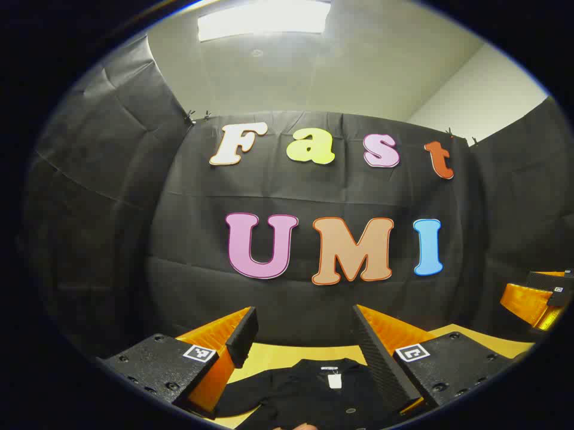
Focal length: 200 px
camera-to-spot at (365, 220) distance ... 69.2 centimetres.
estimated depth of the spot at (418, 246) ... 62.9 centimetres.
depth reading for the spot at (167, 142) ... 81.2 centimetres.
the spot at (216, 123) camera depth ... 99.1 centimetres.
the spot at (429, 141)–the spot at (216, 123) distance ... 124.7 centimetres.
